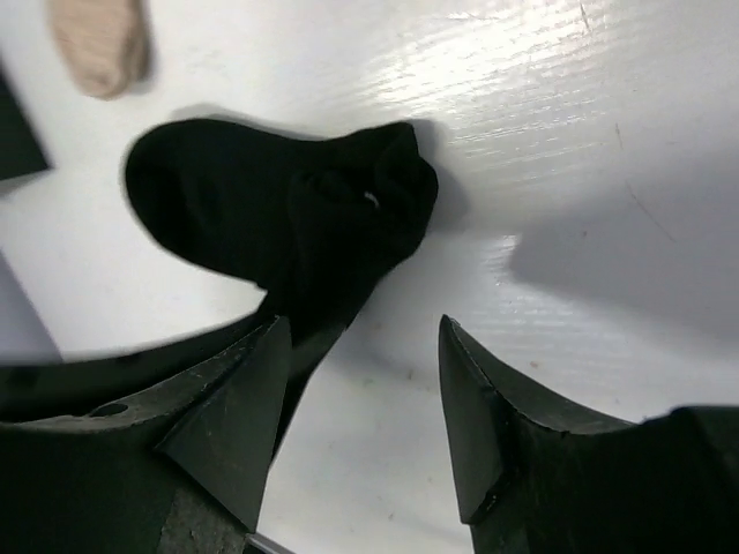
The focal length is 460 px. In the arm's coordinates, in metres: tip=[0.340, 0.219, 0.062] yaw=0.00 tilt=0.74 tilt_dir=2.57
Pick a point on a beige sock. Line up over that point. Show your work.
Beige sock: at (98, 34)
Where the gripper would land: (437, 276)
Error right in the image: about -0.195 m
Error up in the image: about 0.087 m
Image right, in the arm's axes = (cos(yaw), sin(yaw)) = (cos(0.00), sin(0.00)) = (1.000, 0.000)
Image up, in the arm's axes = (-sin(yaw), cos(yaw)) = (0.000, 1.000)
Move = error right * image right + error up * image up = -0.195 * (1.000, 0.000) + 0.087 * (0.000, 1.000) = (-0.195, 0.087) m
New position = tip + move = (0.340, 0.219) + (-0.195, 0.087) = (0.145, 0.306) m
Length of the move = sqrt((-0.195)^2 + 0.087^2) = 0.214 m
Lined up to begin with (within 0.02 m)? 0.214 >= 0.02, so no
